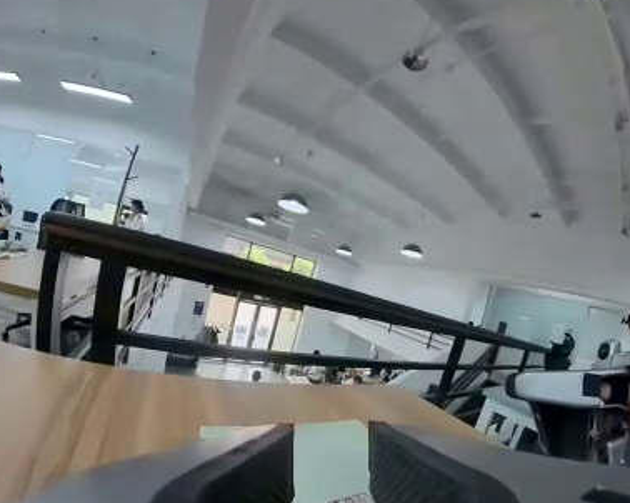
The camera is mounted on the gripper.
Camera-to-point at (339, 142) range?
a: 476 cm
b: 950 cm
c: 1898 cm
Answer: a
How far is the point at (554, 194) from me, looking through this camera?
a: 328 cm
b: 38 cm
c: 159 cm
d: 77 cm
Answer: a
How far does the point at (569, 322) lie from the point of view of this shot?
a: 202 cm
b: 412 cm
Answer: b
